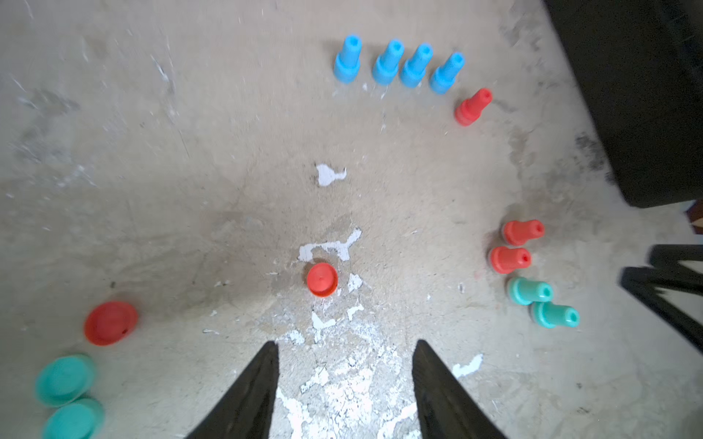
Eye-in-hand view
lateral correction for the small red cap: left
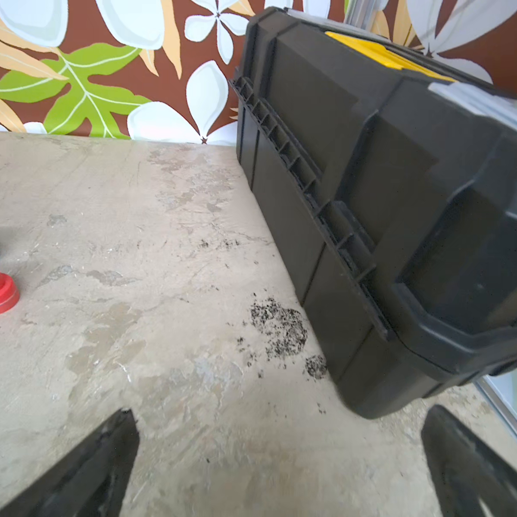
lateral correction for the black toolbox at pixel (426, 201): right
